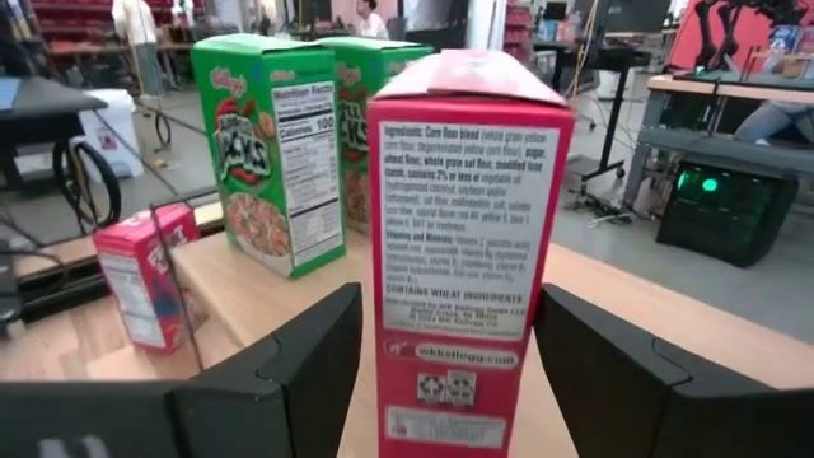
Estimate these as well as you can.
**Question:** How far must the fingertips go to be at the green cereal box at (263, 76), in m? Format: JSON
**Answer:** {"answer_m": 0.142}

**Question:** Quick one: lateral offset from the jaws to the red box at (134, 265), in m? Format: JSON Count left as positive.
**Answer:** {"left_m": 0.243}

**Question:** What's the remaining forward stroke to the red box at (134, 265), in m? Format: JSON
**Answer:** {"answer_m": 0.212}

